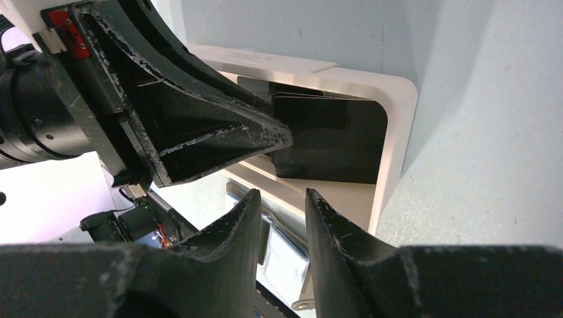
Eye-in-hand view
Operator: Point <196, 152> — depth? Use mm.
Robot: Point <196, 152> sits about 176 millimeters away.
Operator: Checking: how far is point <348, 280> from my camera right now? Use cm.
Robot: Approximately 5.2 centimeters.
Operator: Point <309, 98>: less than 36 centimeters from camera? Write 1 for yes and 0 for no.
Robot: 1
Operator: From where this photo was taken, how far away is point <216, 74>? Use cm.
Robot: That's 17.9 centimeters.
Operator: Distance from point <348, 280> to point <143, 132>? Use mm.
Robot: Best guess: 134 millimeters.
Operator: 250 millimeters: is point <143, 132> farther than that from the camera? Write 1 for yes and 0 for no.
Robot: 0
